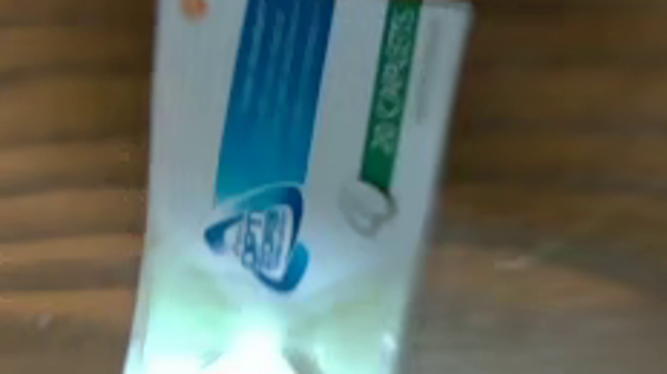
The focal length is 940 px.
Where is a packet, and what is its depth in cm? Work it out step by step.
Pixel: (306, 67)
Edge pixels: (138, 296), (400, 336)
Span in the image = sqrt((400 - 138)^2 + (336 - 296)^2) = 265 px
Physical span: about 4.4 cm
Depth = focal length * physical span / span in the image = 940 * 4.4 / 265 = 15.6 cm
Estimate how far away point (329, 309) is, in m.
0.15
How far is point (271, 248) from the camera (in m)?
0.15
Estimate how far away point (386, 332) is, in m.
0.16
